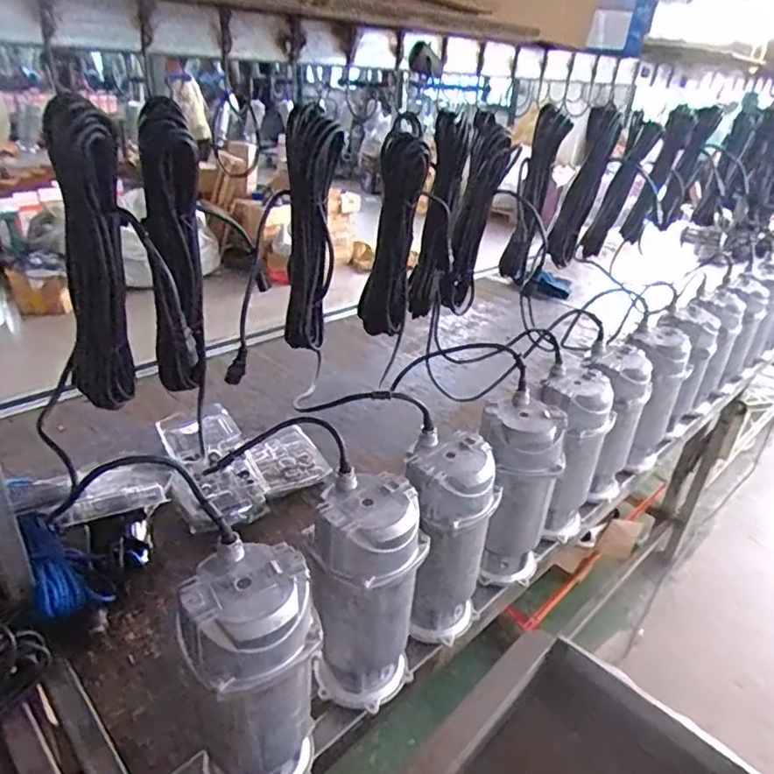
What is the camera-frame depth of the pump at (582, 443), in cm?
104.1
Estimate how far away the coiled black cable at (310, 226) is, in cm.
83.7
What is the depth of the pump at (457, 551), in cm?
82.3
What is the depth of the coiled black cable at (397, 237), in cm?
100.3
